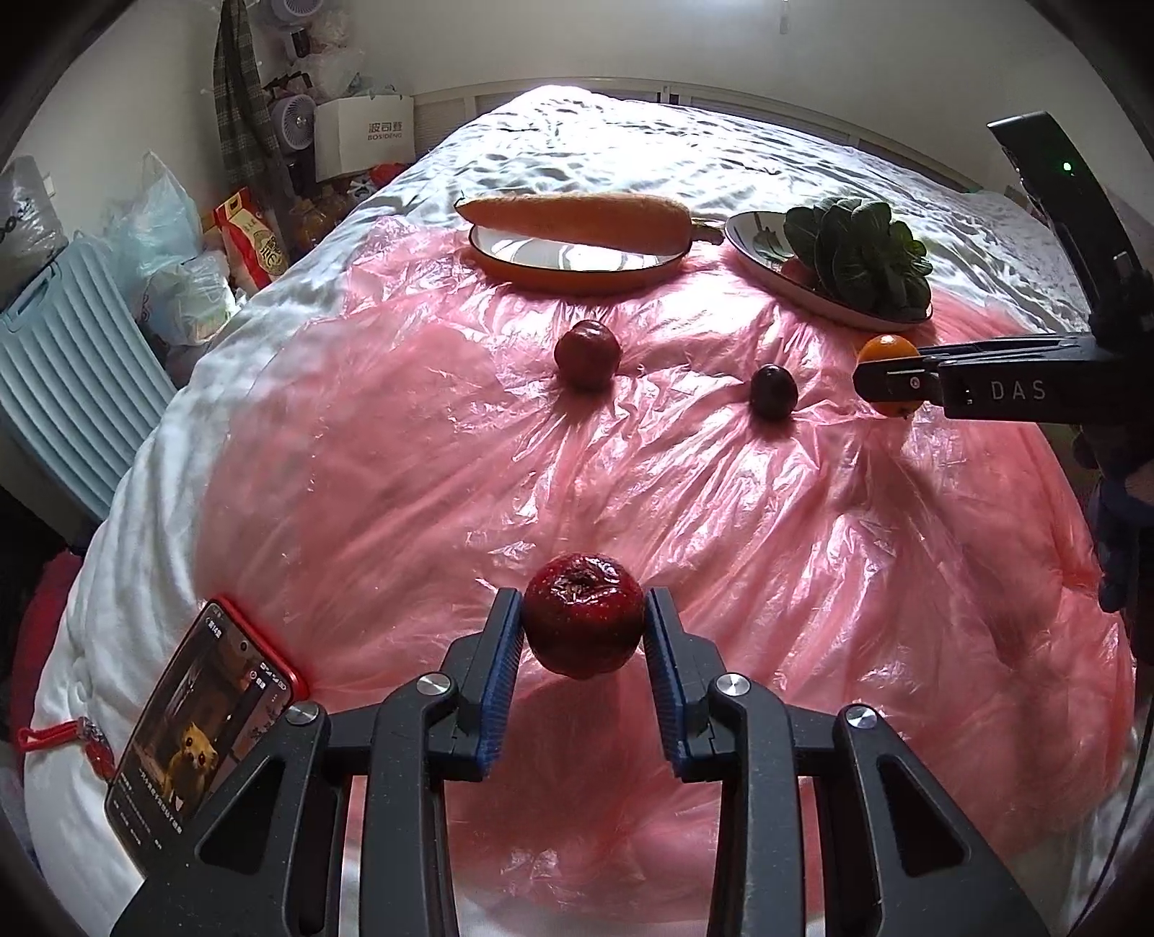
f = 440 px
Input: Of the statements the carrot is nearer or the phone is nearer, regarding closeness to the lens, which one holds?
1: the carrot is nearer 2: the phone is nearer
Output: 2
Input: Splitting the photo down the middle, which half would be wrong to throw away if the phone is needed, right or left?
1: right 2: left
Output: 2
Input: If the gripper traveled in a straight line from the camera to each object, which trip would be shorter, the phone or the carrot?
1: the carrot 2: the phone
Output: 2
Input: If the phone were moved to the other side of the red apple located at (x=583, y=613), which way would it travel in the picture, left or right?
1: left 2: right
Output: 2
